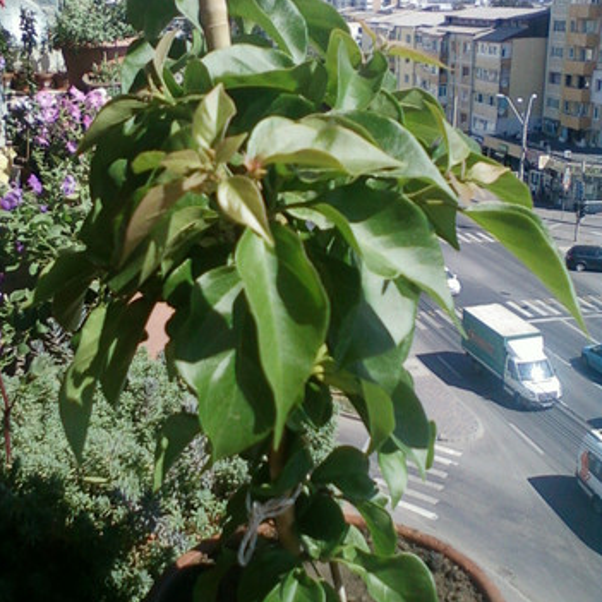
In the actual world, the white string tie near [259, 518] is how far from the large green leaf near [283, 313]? Approximately 277 mm.
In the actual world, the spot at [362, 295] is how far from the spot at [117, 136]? Approximately 219 mm.
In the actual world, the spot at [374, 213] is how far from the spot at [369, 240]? Approximately 20 mm.
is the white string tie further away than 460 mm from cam Yes.
